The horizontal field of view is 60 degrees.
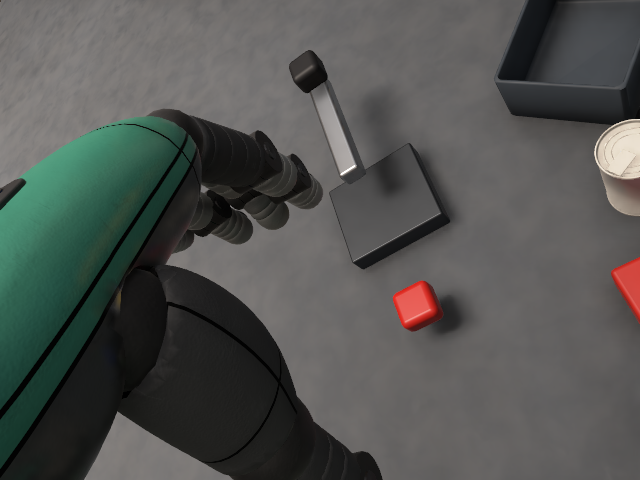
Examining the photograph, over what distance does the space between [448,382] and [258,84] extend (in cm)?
62.1

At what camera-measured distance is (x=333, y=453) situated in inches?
5.25

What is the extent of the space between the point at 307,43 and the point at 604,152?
575mm

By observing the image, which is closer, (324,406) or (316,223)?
(324,406)

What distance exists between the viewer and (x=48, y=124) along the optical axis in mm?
1375

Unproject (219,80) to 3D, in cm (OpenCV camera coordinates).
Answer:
(-19.0, -30.1, 105.4)

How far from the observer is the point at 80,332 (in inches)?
3.23

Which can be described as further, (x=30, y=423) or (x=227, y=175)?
(x=227, y=175)

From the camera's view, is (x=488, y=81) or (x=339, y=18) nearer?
(x=488, y=81)

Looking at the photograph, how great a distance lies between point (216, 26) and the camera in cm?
112.6

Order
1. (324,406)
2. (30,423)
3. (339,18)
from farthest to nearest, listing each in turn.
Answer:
(339,18) > (324,406) > (30,423)

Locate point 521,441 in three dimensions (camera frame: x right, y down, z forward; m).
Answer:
(0.201, 0.201, 0.557)

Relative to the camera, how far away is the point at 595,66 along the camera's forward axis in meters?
0.652

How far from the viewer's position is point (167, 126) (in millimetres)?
129

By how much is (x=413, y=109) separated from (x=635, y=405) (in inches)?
17.96

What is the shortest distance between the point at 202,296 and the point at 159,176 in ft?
0.094

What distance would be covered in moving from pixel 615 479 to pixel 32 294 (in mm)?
565

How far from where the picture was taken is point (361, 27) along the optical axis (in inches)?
35.31

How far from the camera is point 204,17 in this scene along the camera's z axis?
45.79 inches

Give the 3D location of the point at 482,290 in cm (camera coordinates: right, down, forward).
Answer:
(18.5, 5.7, 63.4)

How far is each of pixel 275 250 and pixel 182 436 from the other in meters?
0.723

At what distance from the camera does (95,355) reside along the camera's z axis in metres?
0.083

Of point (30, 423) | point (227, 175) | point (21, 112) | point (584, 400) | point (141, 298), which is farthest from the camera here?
point (21, 112)
